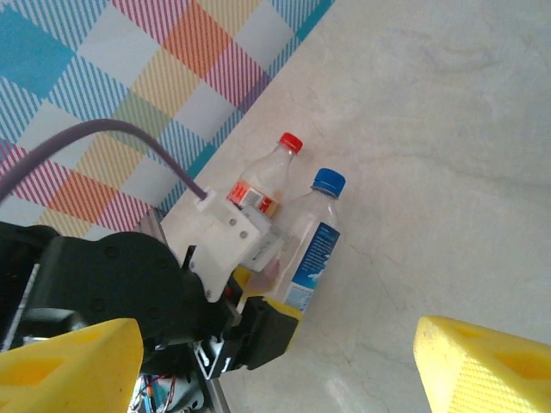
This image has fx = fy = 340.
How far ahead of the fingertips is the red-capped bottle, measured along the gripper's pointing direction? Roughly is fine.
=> About 13 in
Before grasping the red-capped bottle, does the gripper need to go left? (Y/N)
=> Y
